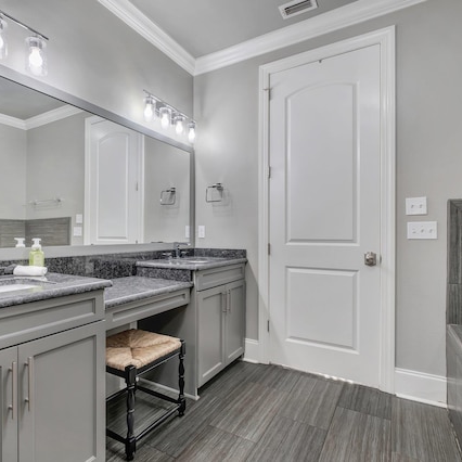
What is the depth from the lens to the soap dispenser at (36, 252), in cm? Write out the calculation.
Edge pixels: (36, 237), (36, 266)
True span across the view ≈ 15.6 cm
Apparent span = 266 − 237 = 29 px
Focal length ≈ 320 px
Depth = focal length × true span / apparent span = 320 × 15.6 / 29 = 172.1 cm
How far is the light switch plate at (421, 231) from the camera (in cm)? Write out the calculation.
Edge pixels: (406, 229), (437, 229)
True span across the view ≈ 20.6 cm
Apparent span = 437 − 406 = 31 px
Depth = focal length × true span / apparent span = 320 × 20.6 / 31 = 212.6 cm
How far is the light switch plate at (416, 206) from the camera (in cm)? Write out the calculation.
Edge pixels: (405, 206), (427, 206)
True span across the view ≈ 14.8 cm
Apparent span = 427 − 405 = 22 px
Depth = focal length × true span / apparent span = 320 × 14.8 / 22 = 215.3 cm
